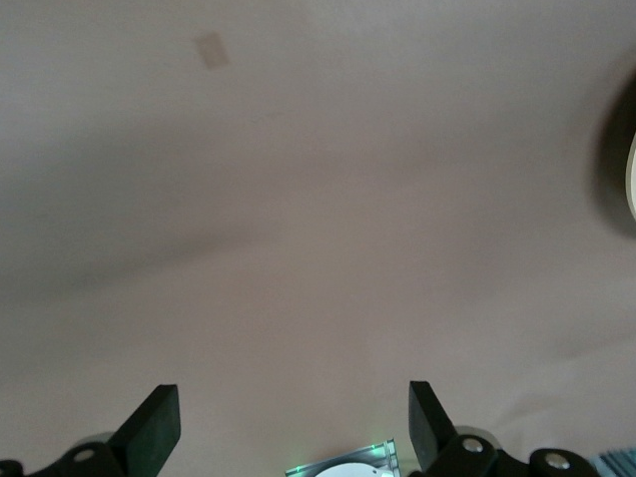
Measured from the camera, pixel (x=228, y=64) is 384 millimeters away.
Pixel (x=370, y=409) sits 619 millimeters from the camera.
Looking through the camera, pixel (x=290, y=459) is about 638 millimeters away.
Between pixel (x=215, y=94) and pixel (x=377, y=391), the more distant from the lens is pixel (x=377, y=391).
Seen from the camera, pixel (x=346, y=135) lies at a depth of 433 millimeters.
